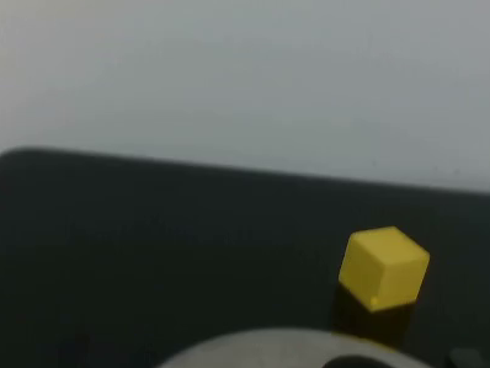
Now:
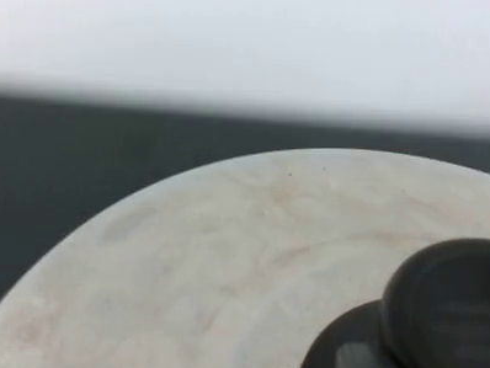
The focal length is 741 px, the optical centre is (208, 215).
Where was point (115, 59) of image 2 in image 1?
[146, 119]
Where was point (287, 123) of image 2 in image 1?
[284, 172]
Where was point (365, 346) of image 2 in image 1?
on the gripper
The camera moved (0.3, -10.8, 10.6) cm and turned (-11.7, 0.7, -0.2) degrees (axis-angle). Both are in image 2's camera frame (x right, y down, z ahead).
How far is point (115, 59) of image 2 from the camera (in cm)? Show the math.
In image 1: (146, 119)
Lens distortion: small
Corrected for the turn = (146, 119) rotated by (11.7, -0.7, 0.2) degrees = (134, -42)
Disparity in y = -42 - 59 = -101 px
Pixels from centre = -42 - 215 = -257 px
Depth = (focal length · move down - pixels from centre · move ahead) / disparity = (741 · (-10.8) - (-257) · 10.6) / (-101) = (-8002.8 - (-2724.2)) / (-101) = -5278.6 / (-101) = 52.3 cm
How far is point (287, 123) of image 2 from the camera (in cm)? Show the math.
In image 1: (284, 172)
Lens distortion: small
Corrected for the turn = (284, 172) rotated by (11.7, -0.7, 0.2) degrees = (278, 17)
Disparity in y = 17 - 123 = -106 px
Pixels from centre = 17 - 215 = -198 px
Depth = (focal length · move down - pixels from centre · move ahead) / disparity = (741 · (-10.8) - (-198) · 10.6) / (-106) = (-8002.8 - (-2098.8)) / (-106) = -5904 / (-106) = 55.7 cm
